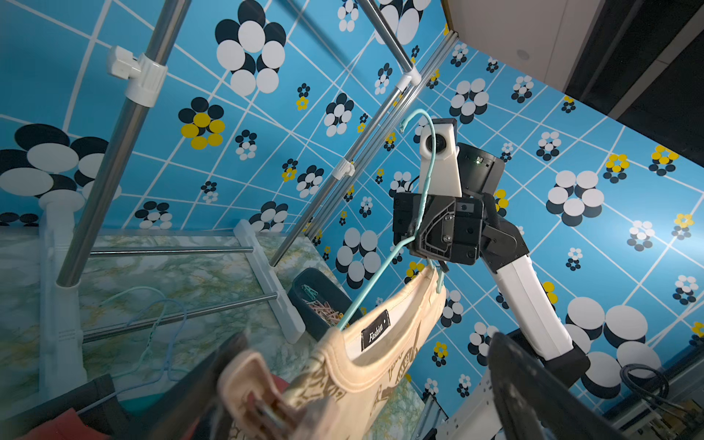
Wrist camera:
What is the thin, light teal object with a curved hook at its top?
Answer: It is a clothes hanger.
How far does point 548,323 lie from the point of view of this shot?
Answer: Depth: 38.9 cm.
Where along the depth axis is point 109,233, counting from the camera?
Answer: Maybe 54.1 cm.
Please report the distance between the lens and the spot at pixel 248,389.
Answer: 8.6 cm from the camera.
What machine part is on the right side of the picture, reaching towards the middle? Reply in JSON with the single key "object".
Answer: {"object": "robot arm"}
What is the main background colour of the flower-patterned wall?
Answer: The wall's main background colour is blue.
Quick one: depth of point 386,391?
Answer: About 23.2 cm from the camera.
